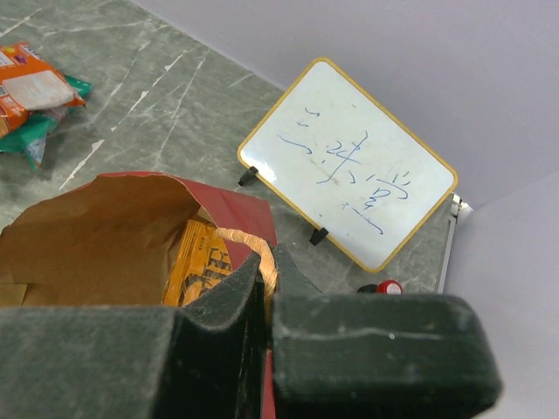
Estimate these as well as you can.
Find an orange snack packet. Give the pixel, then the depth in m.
(x=196, y=266), 0.406 m

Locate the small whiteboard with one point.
(x=349, y=166)

